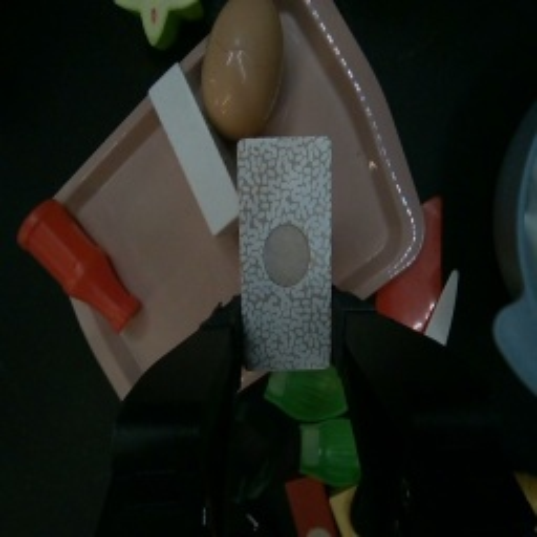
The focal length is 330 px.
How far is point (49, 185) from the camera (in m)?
0.215
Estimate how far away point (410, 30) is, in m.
0.170
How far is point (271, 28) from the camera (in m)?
0.143
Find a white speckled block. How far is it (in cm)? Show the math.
Position in the image: (284, 183)
Edges: (240, 253), (330, 253)
Size in pixels = 330 - 240 = 90 px
Real size ≈ 3.3 cm
Distance from the camera = focal length * real size / size in pixels = 330 * 3.3 / 90 = 12.1 cm
